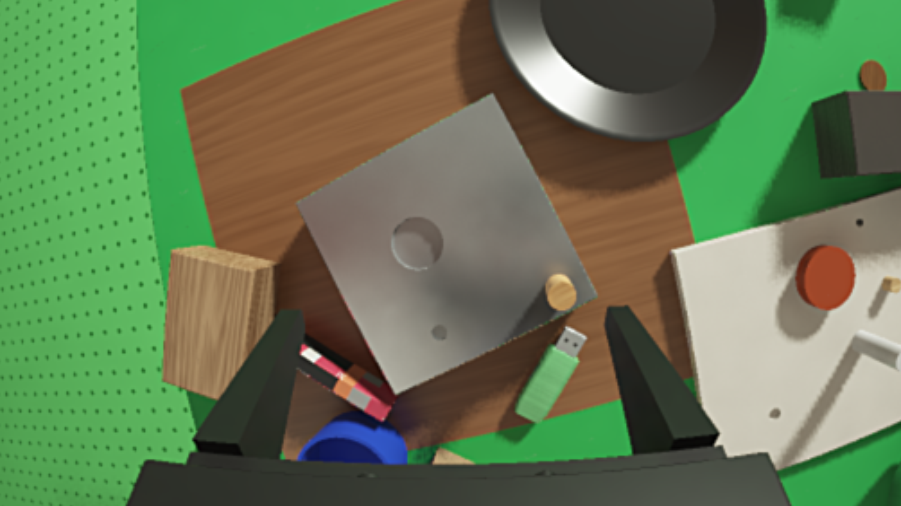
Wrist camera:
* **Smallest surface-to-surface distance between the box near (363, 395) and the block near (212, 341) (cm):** 1.0
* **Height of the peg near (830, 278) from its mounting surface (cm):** 1.1
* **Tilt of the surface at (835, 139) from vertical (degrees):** 0
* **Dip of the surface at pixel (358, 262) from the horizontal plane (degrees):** 0
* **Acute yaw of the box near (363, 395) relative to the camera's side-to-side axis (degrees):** 30
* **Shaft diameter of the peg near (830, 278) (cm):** 3.3
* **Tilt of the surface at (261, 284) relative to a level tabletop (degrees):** 89
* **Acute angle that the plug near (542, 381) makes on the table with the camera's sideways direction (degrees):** 62
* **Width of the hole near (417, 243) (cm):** 2.4
